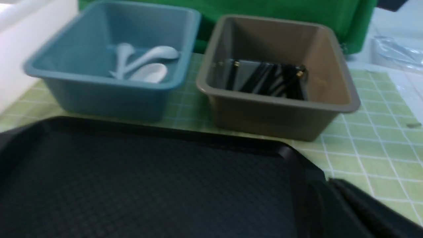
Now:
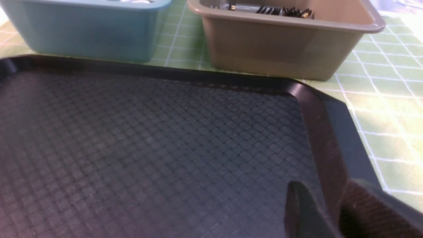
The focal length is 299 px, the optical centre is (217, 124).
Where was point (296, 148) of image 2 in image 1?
[281, 209]
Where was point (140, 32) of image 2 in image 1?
[155, 101]
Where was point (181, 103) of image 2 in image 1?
[187, 163]
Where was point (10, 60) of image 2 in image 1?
[46, 122]
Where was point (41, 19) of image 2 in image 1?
[73, 90]
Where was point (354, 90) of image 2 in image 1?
[335, 150]
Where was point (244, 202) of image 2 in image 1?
out of view
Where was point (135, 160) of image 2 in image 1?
[147, 219]
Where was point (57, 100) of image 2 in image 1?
[84, 160]
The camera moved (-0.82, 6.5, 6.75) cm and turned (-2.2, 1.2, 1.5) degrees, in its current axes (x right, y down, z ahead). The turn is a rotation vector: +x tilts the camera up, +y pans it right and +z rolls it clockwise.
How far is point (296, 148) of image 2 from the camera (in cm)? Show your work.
In image 1: (281, 209)
Lens distortion: small
With the camera's turn undone = (281, 209) rotated by (2.2, -1.2, -1.5) degrees = (276, 195)
Shift in y = 195 - 148 = 47 px
Pixels from centre = 195 - 124 = 71 px
Depth = (focal length · move down - pixels from centre · move ahead) / shift = (299 · 6.5 - 71 · 6.75) / 47 = (1943.5 - 479.25) / 47 = 1464.25 / 47 = 31.2 cm
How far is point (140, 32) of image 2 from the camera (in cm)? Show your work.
In image 1: (155, 101)
Lens distortion: small
With the camera's turn undone = (155, 101) rotated by (2.2, -1.2, -1.5) degrees = (147, 91)
Shift in y = 91 - 32 = 59 px
Pixels from centre = 91 - 124 = -33 px
Depth = (focal length · move down - pixels from centre · move ahead) / shift = (299 · 6.5 - (-33) · 6.75) / 59 = (1943.5 - (-222.75)) / 59 = 2166.25 / 59 = 36.7 cm
